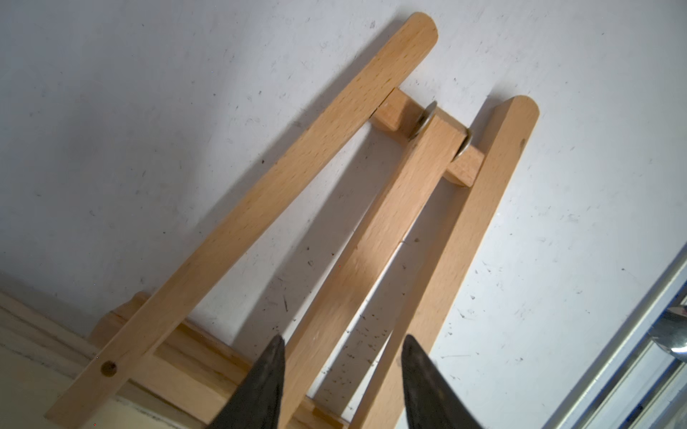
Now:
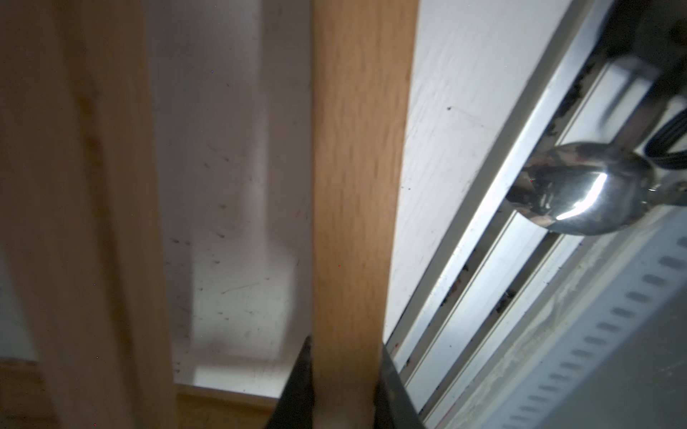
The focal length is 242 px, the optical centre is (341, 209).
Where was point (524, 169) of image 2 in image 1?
[663, 315]
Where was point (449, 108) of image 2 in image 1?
[623, 270]
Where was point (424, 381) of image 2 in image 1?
out of view
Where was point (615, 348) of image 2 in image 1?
out of view
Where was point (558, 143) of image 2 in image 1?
[683, 302]
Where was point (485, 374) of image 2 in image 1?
out of view
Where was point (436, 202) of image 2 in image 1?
[604, 323]
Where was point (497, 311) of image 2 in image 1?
[629, 419]
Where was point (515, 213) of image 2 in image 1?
[653, 342]
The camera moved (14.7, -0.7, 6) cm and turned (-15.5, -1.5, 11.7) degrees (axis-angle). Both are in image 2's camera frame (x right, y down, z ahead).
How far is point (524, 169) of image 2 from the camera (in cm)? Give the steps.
Same point in image 1: (663, 315)
Lens distortion: small
Corrected for the turn = (663, 315) rotated by (15.5, 1.5, -11.7) degrees = (675, 181)
Disparity in x = 675 − 524 = 151 px
Pixels from centre = 675 − 341 = 334 px
Depth = (focal length × move right − pixels from centre × move ahead) ÷ disparity = (242 × 14.7 − 334 × 6) ÷ 151 = (3557.4 − 2004) ÷ 151 = 1553.4 ÷ 151 = 10.3 cm
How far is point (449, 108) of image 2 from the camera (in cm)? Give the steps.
Same point in image 1: (623, 270)
Lens distortion: small
Corrected for the turn = (623, 270) rotated by (15.5, 1.5, -11.7) degrees = (639, 144)
Disparity in x = 639 − 449 = 190 px
Pixels from centre = 639 − 341 = 298 px
Depth = (focal length × move right − pixels from centre × move ahead) ÷ disparity = (242 × 14.7 − 298 × 6) ÷ 190 = (3557.4 − 1788) ÷ 190 = 1769.4 ÷ 190 = 9.3 cm
